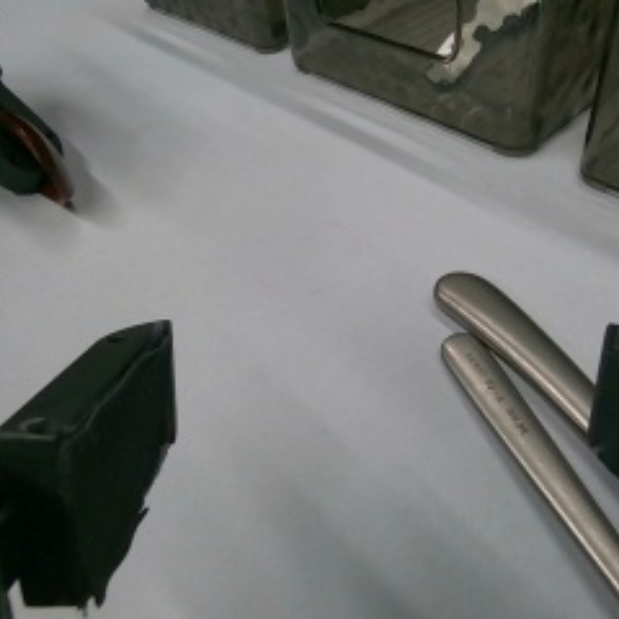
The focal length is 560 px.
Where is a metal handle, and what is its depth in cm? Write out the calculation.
Location: (473, 303)
Edge pixels: (508, 362), (539, 327)
Size in the image = √((539 − 508)² + (362 − 327)²) = 47 px
Actual size ≈ 1.4 cm
Distance from the camera = focal length × actual size ÷ size in the image = 560 × 1.4 ÷ 47 = 16.7 cm
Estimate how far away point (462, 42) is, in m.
0.210
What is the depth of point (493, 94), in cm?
21.3
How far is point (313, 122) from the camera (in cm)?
26.5
